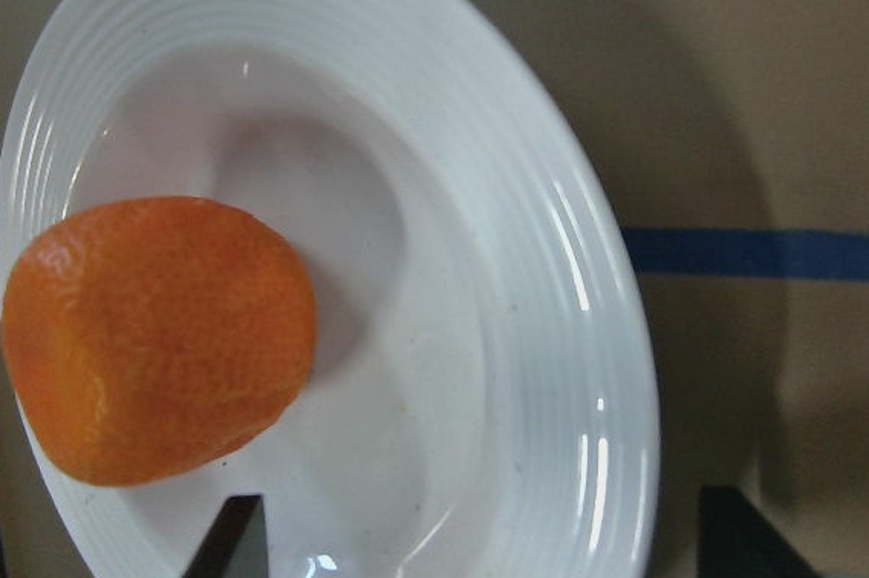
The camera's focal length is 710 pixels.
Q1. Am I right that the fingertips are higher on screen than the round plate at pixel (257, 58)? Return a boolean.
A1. False.

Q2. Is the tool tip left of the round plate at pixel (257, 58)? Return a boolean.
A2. False

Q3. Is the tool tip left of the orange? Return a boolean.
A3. False

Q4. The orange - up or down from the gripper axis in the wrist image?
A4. To face the orange head-on, the arm should shift in its camera frame up.

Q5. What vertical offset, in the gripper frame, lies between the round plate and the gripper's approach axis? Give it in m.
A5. To bring the jaws onto the round plate vertically in the wrist view, the gripper should travel 0.105 m up.

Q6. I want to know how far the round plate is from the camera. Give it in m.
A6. The round plate has a depth from the camera of 0.175 m.

